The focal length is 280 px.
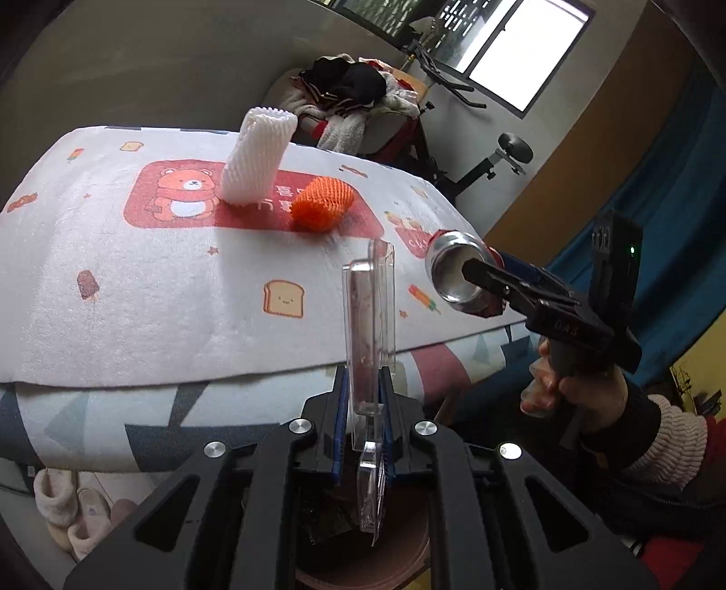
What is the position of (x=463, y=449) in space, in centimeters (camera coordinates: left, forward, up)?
(-2.9, 6.6, -4.1)

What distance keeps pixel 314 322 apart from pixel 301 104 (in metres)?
1.128

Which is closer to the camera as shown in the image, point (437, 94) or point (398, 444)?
point (398, 444)

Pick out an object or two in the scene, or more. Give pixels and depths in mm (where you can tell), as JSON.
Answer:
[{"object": "exercise bike", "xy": [490, 159], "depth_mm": 1200}, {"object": "clear plastic blister pack", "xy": [370, 317]}]

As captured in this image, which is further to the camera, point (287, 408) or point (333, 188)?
point (333, 188)

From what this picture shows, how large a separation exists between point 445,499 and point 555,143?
5.890 ft

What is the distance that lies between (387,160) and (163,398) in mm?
1369

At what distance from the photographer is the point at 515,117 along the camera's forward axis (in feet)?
3.927

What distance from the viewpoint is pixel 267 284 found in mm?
266

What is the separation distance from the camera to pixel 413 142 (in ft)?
4.562

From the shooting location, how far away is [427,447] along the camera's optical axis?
7.1 centimetres

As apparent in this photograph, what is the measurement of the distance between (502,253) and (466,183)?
1.275 meters

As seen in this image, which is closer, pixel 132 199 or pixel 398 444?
pixel 398 444

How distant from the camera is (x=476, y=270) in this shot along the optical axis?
0.193m

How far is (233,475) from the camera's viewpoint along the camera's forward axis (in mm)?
61

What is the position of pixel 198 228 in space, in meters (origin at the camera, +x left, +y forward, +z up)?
(0.181, 0.267, 0.082)

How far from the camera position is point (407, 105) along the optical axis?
38.87 inches

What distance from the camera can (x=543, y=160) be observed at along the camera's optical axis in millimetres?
1193
